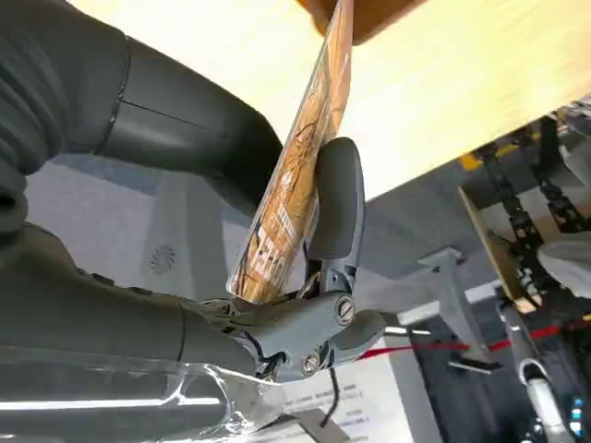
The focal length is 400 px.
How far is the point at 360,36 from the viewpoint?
34.3 centimetres

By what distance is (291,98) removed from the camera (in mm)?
391

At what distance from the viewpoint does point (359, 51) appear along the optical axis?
35.6 cm

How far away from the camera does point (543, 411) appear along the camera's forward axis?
1510mm

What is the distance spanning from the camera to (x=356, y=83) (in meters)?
0.392
